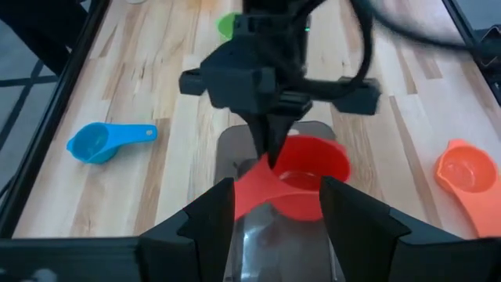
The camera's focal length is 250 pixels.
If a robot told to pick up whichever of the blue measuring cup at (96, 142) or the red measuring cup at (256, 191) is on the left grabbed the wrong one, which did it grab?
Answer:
the red measuring cup
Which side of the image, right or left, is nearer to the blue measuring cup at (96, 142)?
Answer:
left
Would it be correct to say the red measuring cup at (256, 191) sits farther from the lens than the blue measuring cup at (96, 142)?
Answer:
no
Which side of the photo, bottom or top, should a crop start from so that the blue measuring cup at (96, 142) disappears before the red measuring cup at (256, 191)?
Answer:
top
